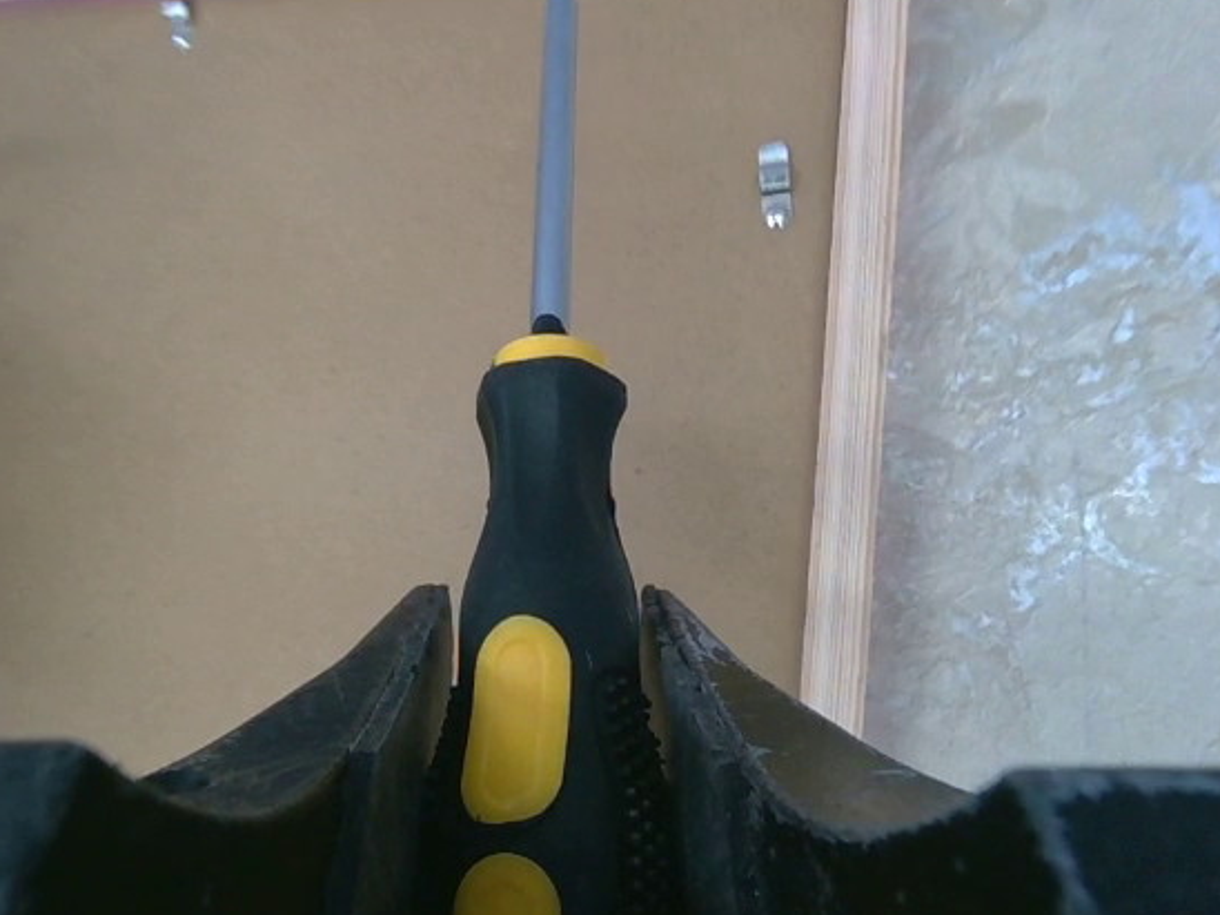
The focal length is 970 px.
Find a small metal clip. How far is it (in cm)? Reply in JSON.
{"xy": [771, 156], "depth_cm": 26.5}
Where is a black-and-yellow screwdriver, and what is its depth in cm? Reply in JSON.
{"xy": [548, 851], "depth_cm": 9.6}
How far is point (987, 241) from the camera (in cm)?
24.9
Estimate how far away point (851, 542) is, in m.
0.253
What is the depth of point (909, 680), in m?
0.247
